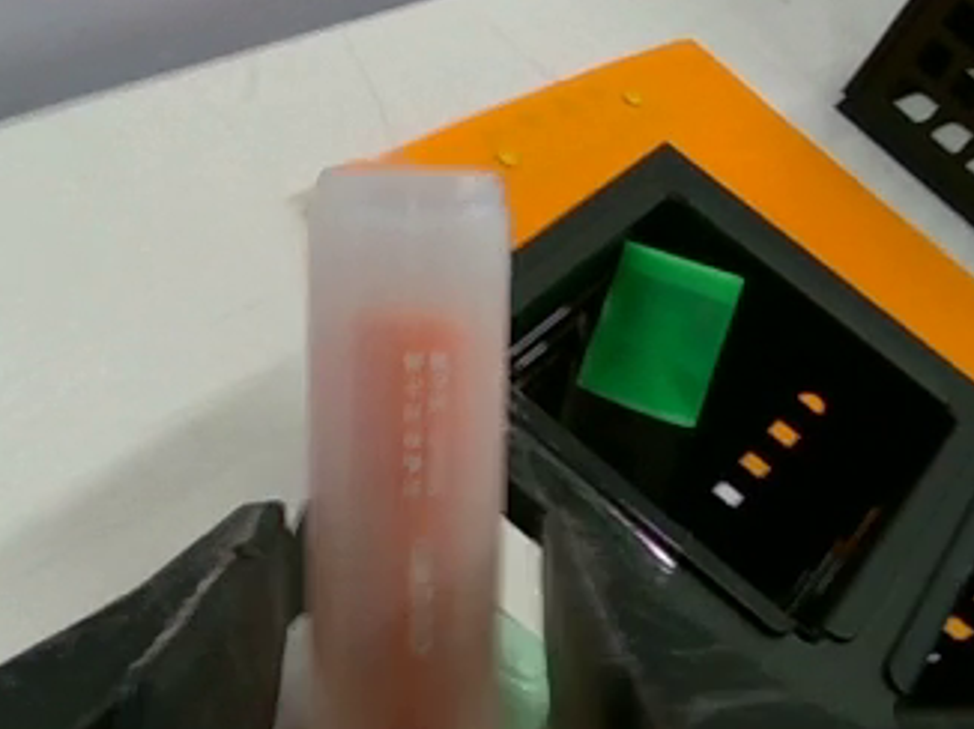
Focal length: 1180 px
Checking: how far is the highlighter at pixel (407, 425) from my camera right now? 135 mm.
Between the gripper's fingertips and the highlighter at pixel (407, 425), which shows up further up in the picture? The highlighter at pixel (407, 425).
